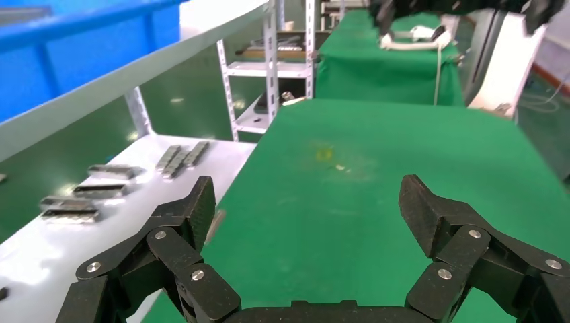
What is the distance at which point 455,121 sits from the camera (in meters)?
0.73

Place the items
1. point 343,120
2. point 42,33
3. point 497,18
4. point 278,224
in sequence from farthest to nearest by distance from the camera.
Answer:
point 497,18 > point 343,120 > point 278,224 > point 42,33

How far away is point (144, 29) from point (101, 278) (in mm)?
295

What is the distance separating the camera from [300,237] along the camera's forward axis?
45.1 cm

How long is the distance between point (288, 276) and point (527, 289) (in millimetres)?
329

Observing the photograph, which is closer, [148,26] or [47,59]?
[47,59]

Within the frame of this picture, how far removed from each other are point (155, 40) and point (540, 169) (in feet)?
2.29

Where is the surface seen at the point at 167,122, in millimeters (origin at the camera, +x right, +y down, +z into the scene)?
(-1002, -359, 2476)

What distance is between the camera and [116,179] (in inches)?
29.38

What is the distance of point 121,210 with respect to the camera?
26.00 inches

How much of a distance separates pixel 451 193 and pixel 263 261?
0.36m

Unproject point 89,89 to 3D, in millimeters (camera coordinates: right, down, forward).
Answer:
(-174, -67, 256)

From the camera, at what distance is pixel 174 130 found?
2.37 metres

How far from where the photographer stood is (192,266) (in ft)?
0.30

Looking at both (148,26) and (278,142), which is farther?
(278,142)

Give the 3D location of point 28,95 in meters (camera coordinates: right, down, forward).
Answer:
(-0.196, -0.053, 0.221)

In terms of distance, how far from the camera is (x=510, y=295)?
0.324 feet

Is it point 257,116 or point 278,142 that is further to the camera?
point 257,116

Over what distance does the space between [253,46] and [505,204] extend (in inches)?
53.12

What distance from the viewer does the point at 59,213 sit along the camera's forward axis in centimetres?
64.4

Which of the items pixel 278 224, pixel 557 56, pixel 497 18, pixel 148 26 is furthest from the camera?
pixel 557 56

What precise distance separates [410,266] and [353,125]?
0.41m

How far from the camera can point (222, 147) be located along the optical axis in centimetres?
86.0
